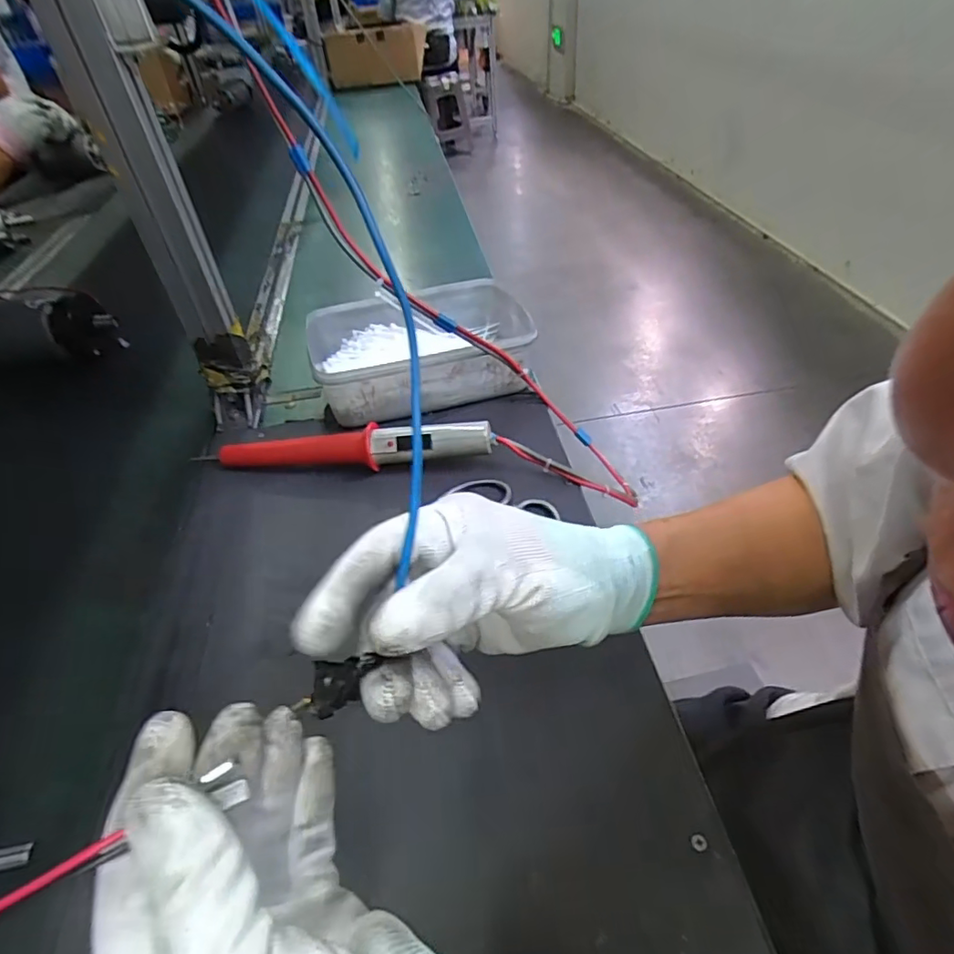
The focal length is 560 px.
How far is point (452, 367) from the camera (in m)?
0.564
